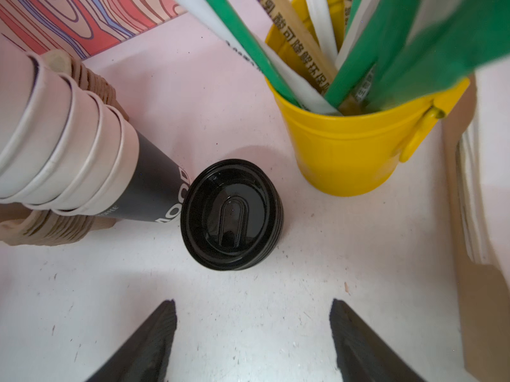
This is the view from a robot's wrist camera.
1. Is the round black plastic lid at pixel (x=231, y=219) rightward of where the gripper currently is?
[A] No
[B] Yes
A
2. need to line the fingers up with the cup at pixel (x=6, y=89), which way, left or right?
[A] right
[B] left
B
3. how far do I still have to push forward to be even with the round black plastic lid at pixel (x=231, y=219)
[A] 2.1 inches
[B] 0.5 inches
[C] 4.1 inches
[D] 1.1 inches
C
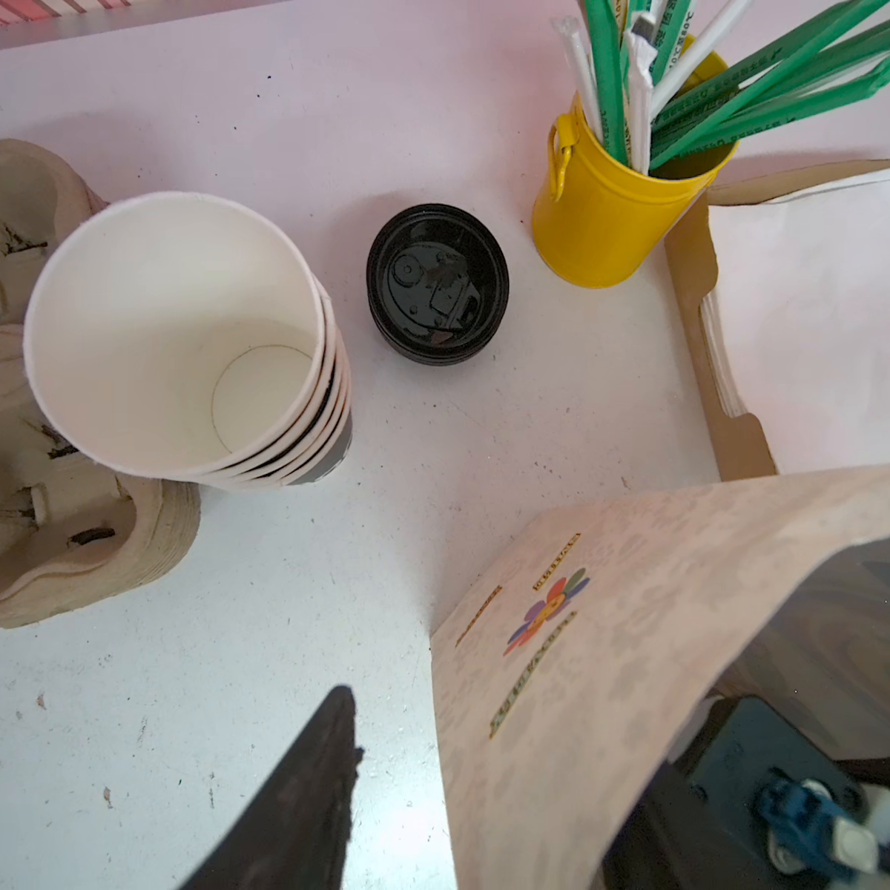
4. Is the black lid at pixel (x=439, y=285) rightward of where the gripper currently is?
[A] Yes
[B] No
B
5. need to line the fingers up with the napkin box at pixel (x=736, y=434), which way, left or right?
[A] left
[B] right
B
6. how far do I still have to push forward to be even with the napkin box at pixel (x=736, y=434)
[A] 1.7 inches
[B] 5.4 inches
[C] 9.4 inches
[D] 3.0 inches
C
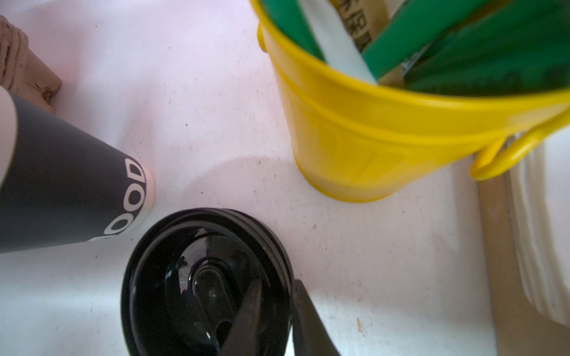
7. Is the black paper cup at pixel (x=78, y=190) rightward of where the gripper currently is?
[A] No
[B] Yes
A
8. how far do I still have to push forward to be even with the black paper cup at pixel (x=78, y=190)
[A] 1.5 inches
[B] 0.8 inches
A
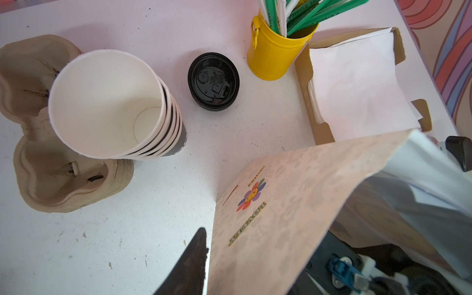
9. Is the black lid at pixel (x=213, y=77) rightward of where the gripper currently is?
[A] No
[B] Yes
A
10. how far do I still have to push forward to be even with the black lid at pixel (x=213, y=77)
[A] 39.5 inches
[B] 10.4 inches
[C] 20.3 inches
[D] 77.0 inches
B
